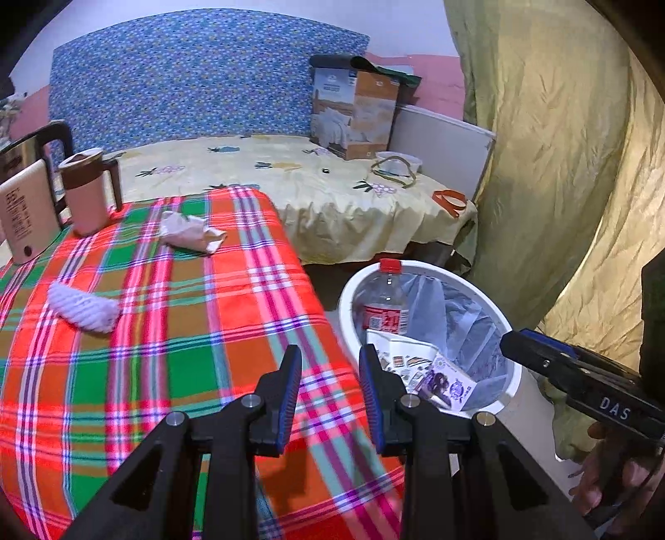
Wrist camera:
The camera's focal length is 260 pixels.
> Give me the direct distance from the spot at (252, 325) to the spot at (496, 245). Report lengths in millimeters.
That's roughly 1019 mm.
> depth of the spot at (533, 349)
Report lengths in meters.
That's 0.117 m.
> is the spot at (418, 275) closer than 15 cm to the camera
no
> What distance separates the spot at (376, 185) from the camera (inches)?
34.4 in.
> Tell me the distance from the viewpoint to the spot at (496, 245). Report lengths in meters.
I'd say 0.878 m.
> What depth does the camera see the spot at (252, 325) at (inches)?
Estimated at 9.0 in.
